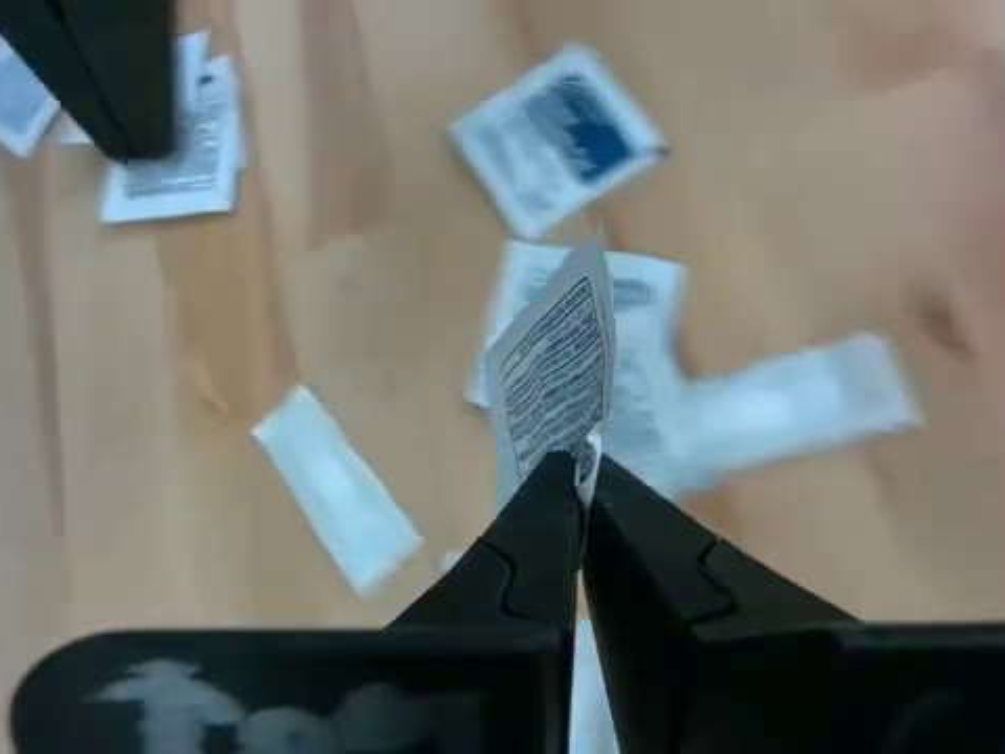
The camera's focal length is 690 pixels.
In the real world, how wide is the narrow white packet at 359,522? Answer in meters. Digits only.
0.022
